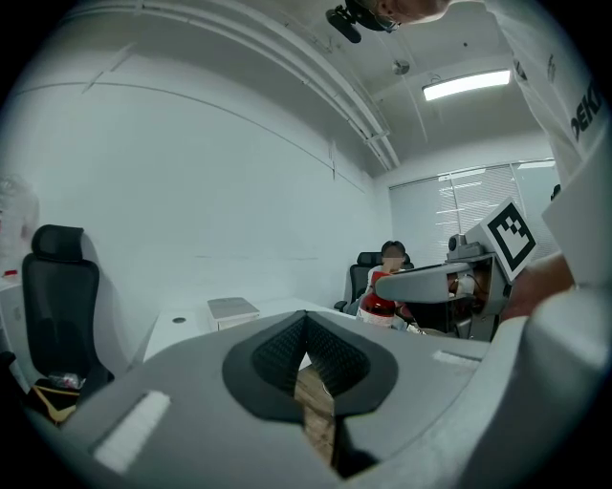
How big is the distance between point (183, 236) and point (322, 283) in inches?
46.40

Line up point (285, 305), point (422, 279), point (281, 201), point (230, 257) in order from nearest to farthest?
point (422, 279) → point (230, 257) → point (285, 305) → point (281, 201)

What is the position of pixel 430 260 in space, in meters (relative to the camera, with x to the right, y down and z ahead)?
(1.873, 0.271, 1.778)

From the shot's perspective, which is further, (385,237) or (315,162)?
(385,237)

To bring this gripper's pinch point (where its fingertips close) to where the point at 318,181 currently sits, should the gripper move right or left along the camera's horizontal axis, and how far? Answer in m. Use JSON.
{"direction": "right", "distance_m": 0.121}

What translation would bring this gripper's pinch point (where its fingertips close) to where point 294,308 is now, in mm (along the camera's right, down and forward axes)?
(-86, 370, 755)

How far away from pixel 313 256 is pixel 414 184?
7.153ft

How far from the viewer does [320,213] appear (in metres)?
1.399

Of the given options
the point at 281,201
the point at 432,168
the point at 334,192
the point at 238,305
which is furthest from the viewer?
the point at 432,168

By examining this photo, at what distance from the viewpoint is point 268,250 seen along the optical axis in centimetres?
99.6

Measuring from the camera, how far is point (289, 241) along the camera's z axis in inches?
44.41

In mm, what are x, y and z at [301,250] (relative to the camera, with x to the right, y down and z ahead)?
(-39, 70, 1209)

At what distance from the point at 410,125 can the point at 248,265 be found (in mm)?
3545

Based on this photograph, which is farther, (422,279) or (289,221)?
(289,221)

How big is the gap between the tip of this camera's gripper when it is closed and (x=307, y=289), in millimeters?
1175

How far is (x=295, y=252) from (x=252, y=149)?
2.837 feet

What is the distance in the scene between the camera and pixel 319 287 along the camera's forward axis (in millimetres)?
1338

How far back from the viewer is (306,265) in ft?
4.060

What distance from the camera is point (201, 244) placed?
70.5 cm

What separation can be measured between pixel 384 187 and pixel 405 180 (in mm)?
394

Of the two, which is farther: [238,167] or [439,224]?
[439,224]

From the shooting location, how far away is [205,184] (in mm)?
720

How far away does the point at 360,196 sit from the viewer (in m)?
2.060

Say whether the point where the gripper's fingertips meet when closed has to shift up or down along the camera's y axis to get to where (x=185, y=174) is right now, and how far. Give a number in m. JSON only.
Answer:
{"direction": "up", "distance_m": 0.444}

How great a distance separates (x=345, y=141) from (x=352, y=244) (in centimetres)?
161.2

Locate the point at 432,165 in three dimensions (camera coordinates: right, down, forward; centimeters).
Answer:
(207.7, -126.6, 176.1)

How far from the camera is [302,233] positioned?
1.224 meters
